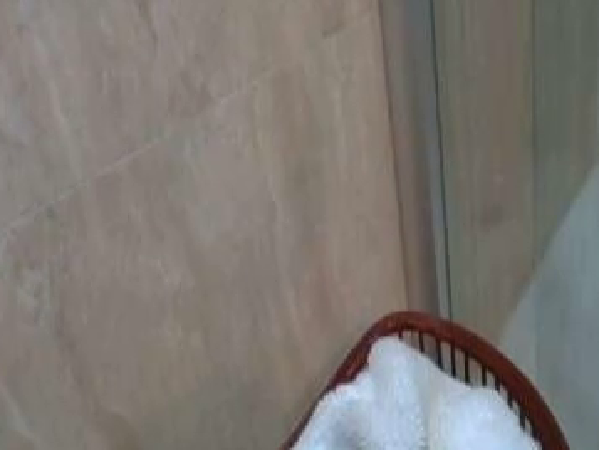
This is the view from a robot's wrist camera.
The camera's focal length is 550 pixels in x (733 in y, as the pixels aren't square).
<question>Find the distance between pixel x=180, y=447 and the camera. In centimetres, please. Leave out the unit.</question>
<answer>38.7</answer>
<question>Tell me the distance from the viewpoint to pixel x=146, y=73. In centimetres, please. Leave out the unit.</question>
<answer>34.0</answer>
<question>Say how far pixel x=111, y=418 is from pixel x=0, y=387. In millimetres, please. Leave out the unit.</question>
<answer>68</answer>
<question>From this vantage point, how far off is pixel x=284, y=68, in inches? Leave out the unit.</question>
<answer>16.6</answer>
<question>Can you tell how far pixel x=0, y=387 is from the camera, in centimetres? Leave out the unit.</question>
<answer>29.7</answer>
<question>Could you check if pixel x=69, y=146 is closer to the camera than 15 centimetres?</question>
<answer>no</answer>
